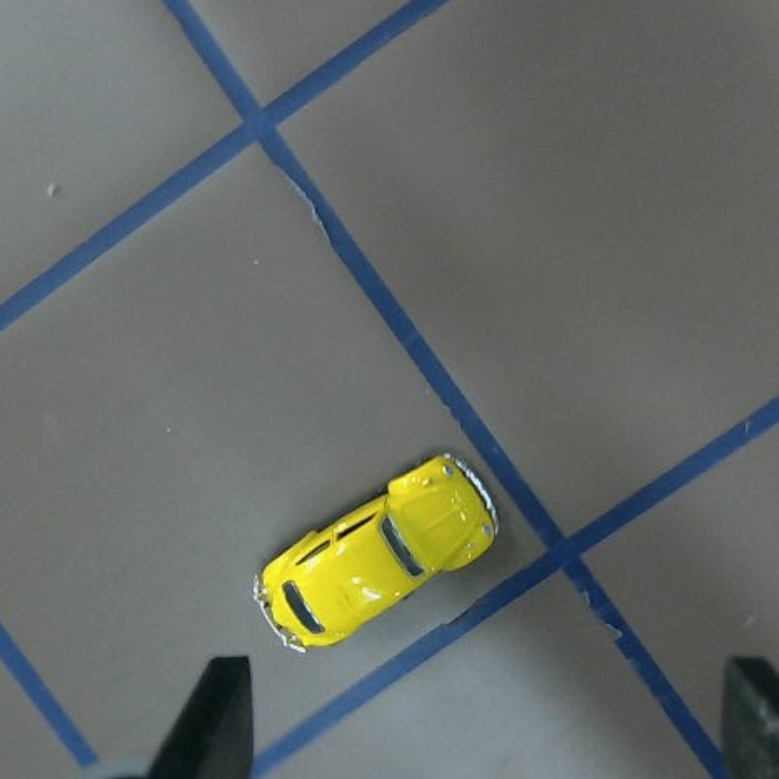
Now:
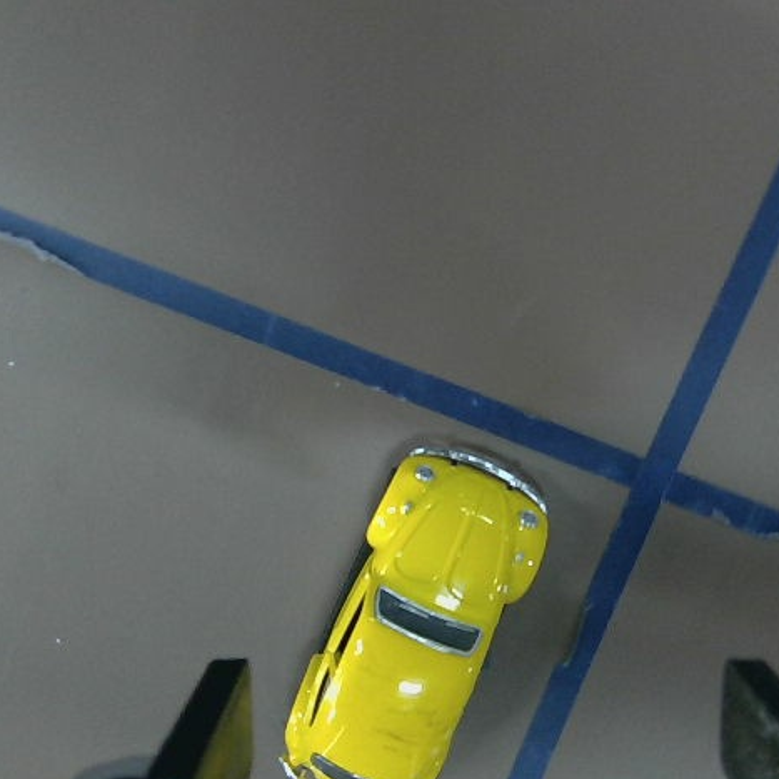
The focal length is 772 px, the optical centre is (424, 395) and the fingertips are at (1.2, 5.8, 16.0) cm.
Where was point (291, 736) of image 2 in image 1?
[272, 568]
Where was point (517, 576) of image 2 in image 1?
[461, 556]
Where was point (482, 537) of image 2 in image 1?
[456, 524]
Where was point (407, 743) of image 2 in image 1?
[349, 604]
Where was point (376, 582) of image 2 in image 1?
[385, 510]
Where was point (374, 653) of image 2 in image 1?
[365, 545]
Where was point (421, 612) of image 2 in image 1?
[400, 541]
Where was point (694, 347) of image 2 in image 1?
[631, 495]
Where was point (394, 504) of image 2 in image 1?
[419, 477]
